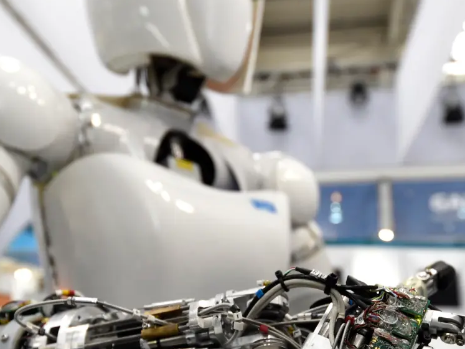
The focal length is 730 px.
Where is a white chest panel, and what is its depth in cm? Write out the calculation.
Location: (158, 232)
Edges: (44, 221), (289, 245)
Size in pixels = √((289 - 44)² + (245 - 221)²) = 246 px
Physical size ≈ 28.9 cm
Distance from the camera = focal length · physical size / size in pixels = 730 · 28.9 / 246 = 85.8 cm
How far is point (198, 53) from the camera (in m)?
0.975
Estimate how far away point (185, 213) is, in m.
0.854
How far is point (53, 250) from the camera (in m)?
0.899
